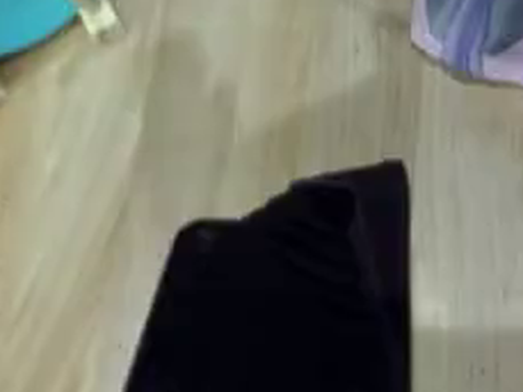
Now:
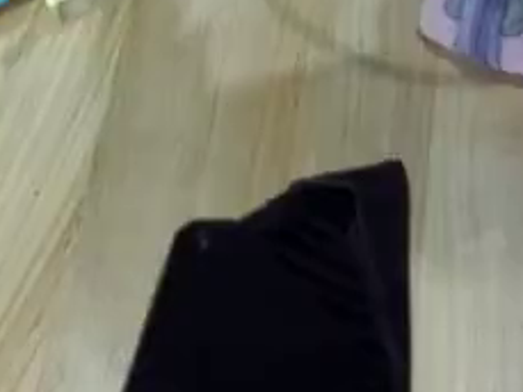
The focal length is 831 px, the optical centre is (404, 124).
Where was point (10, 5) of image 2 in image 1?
[58, 34]
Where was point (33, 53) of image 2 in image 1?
[80, 73]
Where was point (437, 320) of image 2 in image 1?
[423, 291]
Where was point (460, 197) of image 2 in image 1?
[442, 184]
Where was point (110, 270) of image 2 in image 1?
[152, 256]
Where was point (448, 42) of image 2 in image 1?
[430, 46]
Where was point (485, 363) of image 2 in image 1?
[464, 327]
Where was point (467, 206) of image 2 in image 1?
[448, 192]
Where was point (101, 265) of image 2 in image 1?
[145, 253]
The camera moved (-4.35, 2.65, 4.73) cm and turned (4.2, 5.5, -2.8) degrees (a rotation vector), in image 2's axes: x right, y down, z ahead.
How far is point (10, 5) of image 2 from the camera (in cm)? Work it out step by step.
In image 1: (58, 34)
Lens distortion: small
With the camera's turn undone = (58, 34) rotated by (-4.2, -5.5, 2.8) degrees = (-34, 73)
Parallax in y = 73 − 5 = 68 px
Pixels from centre = 73 − 124 = -51 px
Depth = (focal length × move down − pixels from centre × move ahead) ÷ parallax = (831 × 2.65 − (-51) × 4.73) ÷ 68 = (2202.15 − (-241.23)) ÷ 68 = 2443.38 ÷ 68 = 35.9 cm
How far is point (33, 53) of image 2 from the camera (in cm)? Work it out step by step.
In image 1: (80, 73)
Lens distortion: small
With the camera's turn undone = (80, 73) rotated by (-4.2, -5.5, 2.8) degrees = (-13, 115)
Parallax in y = 115 − 53 = 62 px
Pixels from centre = 115 − 124 = -9 px
Depth = (focal length × move down − pixels from centre × move ahead) ÷ parallax = (831 × 2.65 − (-9) × 4.73) ÷ 62 = (2202.15 − (-42.57)) ÷ 62 = 2244.72 ÷ 62 = 36.2 cm
